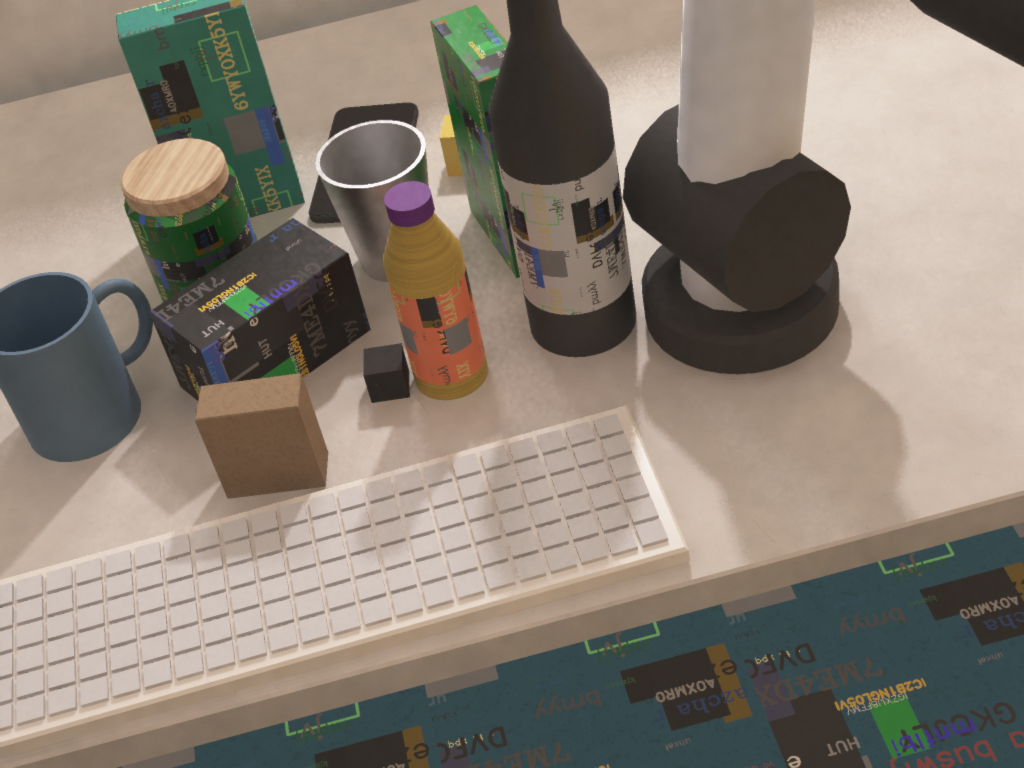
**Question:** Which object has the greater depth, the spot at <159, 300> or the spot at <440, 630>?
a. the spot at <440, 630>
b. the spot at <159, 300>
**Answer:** b

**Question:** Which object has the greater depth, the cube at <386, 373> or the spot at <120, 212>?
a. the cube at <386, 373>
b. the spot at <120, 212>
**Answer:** b

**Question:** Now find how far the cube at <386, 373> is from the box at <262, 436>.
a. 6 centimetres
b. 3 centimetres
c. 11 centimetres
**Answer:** c

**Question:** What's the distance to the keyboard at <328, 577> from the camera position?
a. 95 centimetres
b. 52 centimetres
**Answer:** a

